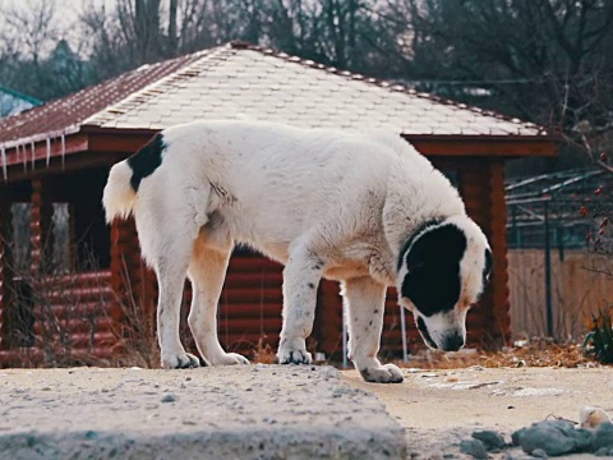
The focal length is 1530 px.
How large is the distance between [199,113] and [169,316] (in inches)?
347

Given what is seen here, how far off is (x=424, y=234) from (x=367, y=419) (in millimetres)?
3298

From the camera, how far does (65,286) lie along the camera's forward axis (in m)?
16.9

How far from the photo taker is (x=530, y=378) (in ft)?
33.2

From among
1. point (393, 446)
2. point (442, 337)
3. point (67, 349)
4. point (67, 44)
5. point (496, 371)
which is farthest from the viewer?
point (67, 44)

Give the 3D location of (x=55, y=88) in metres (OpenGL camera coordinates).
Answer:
(-7.44, 4.18, -45.23)

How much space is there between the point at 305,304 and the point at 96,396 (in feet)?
8.02

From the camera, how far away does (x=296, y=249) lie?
30.9 ft

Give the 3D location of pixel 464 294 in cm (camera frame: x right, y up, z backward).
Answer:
(94, -39, -914)

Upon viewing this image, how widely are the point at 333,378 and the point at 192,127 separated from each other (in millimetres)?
2959

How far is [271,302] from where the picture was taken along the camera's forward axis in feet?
62.8

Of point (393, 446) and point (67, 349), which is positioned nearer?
point (393, 446)

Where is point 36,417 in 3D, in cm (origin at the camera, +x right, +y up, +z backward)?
(-111, -77, -626)

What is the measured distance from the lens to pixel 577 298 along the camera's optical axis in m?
24.1

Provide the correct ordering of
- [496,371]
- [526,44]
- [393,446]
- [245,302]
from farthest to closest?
1. [526,44]
2. [245,302]
3. [496,371]
4. [393,446]

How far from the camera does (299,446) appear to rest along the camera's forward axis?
223 inches

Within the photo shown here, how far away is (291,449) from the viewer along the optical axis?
565 cm

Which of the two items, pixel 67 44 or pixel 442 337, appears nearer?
pixel 442 337

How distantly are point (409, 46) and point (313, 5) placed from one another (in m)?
3.94

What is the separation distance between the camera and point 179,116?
18.1m

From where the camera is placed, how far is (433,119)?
19614mm

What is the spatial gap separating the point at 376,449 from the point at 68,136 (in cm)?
1251

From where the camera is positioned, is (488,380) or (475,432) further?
(488,380)
